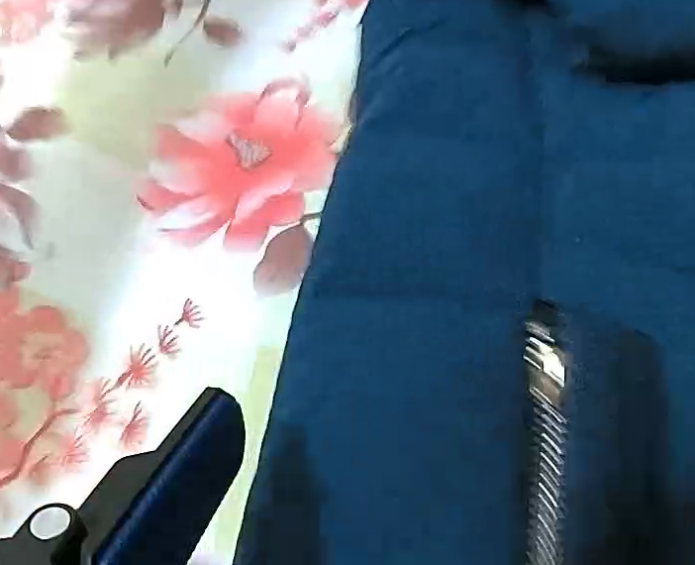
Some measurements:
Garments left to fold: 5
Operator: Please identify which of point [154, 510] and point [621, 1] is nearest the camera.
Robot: Point [154, 510].
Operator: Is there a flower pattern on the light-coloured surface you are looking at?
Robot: Yes, the light surface has a flower pattern on it.
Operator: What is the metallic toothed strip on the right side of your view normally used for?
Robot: Fastening and opening fabric
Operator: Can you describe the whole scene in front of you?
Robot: A dark blue piece of fabric with a metallic zipper covers the right side of the view. It lies over a pale surface printed with pink and red flowers and leaves. Part of a black and dark blue gripper shows at the lower left.
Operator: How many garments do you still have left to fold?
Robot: 5 garments
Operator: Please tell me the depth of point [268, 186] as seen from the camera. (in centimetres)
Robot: 19.2 centimetres.
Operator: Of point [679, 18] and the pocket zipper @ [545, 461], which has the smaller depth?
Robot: The pocket zipper @ [545, 461].
